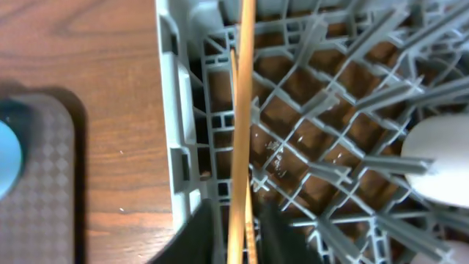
1. 20 cm forward along the gripper axis — would that still leave it short of the white cup? Reply YES or NO.
NO.
2. In which direction and by how much should the end effector translate sideways to align with the white cup?
Right 14.8 cm.
